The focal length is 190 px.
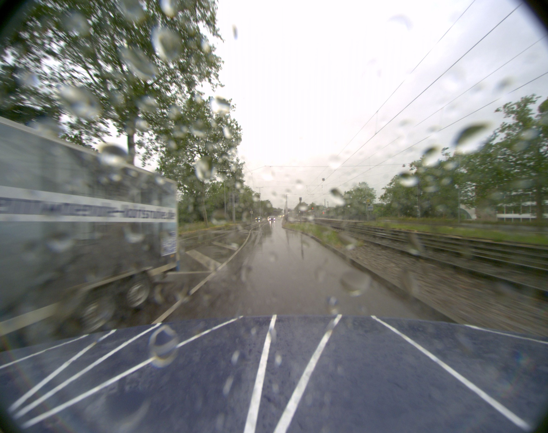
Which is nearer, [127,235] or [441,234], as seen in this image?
[127,235]

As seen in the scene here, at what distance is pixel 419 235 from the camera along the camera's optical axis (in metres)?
12.4

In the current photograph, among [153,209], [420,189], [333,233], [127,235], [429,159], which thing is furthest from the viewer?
[420,189]

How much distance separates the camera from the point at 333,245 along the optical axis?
854cm

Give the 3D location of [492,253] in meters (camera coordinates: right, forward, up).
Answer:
(7.47, 6.60, -1.19)

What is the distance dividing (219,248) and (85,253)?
27.3ft

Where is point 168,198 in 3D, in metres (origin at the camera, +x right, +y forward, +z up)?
(-2.55, 4.60, 0.48)

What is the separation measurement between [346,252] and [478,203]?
1562 inches

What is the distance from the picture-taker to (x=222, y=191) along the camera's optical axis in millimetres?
63802

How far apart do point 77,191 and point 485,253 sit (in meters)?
11.1

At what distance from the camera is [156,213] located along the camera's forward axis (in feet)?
13.8

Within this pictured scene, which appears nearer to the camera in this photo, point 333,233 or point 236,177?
point 333,233

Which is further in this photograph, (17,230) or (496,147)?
(496,147)

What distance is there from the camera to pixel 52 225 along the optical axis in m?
2.34

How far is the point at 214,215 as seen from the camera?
2443 inches

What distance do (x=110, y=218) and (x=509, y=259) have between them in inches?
417

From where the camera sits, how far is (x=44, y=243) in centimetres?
225

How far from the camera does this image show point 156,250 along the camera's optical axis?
4171mm

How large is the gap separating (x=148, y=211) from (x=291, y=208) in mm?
48286

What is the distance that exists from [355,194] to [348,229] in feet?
165

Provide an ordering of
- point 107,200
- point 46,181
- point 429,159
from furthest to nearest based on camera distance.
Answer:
point 429,159 → point 107,200 → point 46,181

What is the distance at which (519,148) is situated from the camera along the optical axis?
19600 mm

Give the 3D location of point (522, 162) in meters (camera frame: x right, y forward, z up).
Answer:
(29.03, 22.57, 6.62)
